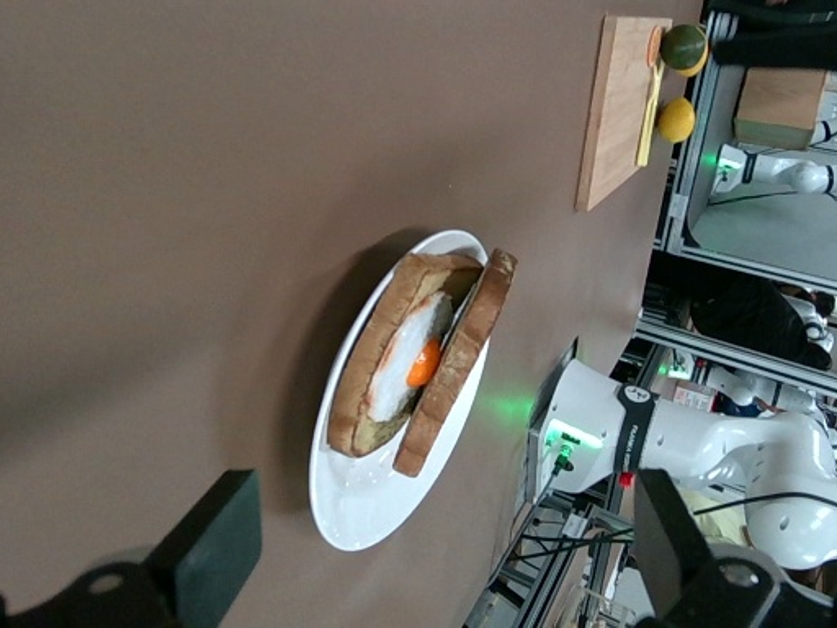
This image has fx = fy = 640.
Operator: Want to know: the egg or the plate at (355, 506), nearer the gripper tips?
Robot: the egg
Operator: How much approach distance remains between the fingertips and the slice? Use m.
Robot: 0.211m
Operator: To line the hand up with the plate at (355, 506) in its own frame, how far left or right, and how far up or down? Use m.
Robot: 0.079m to the left; 0.134m down
